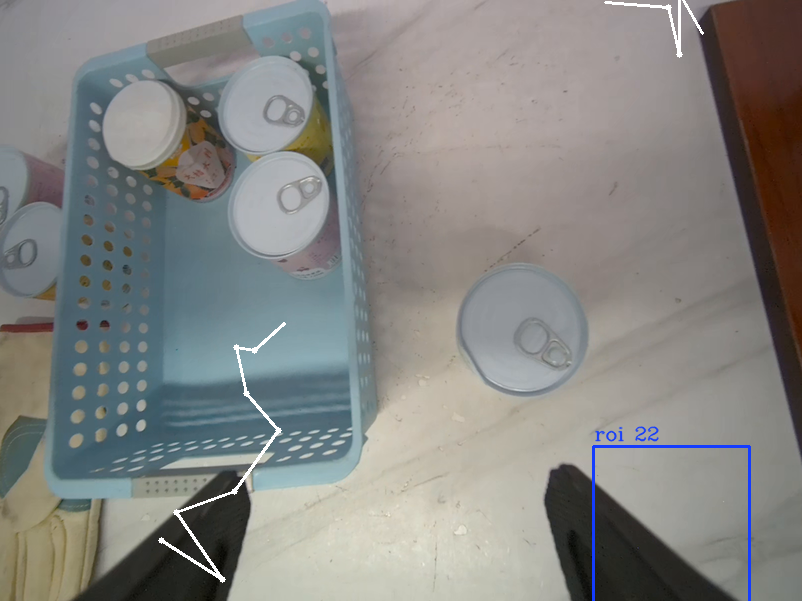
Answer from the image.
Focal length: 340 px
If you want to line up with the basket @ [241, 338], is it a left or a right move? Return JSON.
{"estimate": "left"}
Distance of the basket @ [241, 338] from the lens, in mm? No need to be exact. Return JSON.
{"estimate_mm": 295}
